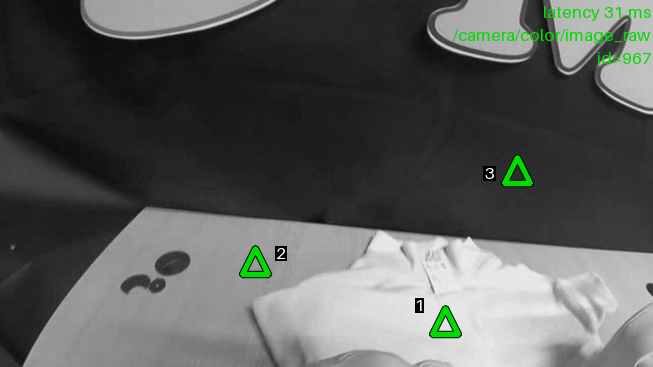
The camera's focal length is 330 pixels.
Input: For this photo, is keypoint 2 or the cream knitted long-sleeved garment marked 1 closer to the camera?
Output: The cream knitted long-sleeved garment marked 1
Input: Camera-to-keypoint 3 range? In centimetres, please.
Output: 36.8 centimeters
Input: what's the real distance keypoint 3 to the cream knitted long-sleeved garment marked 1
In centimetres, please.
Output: 23.4 centimeters
